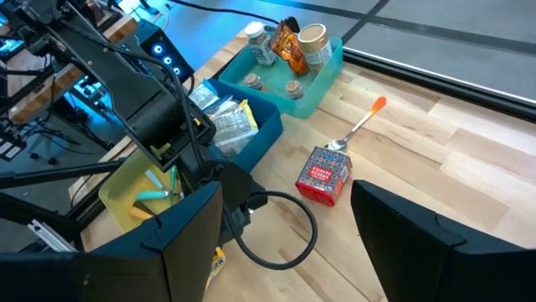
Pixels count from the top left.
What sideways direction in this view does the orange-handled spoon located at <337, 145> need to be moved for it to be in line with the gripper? left
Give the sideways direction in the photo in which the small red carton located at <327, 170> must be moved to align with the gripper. left
